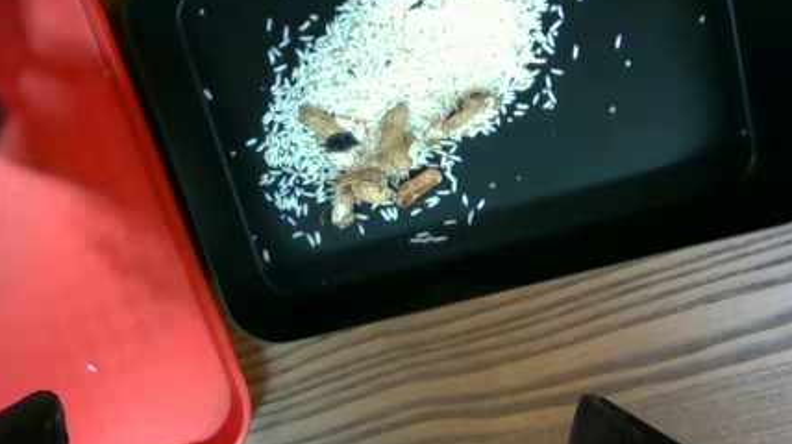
- How much further along its pointing direction must the tool tip go to reach the level of the black tray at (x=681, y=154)?
- 19.6 centimetres.
- How far laterally do the gripper fingers have to travel to be aligned with the black tray?
- Right by 17.2 centimetres.
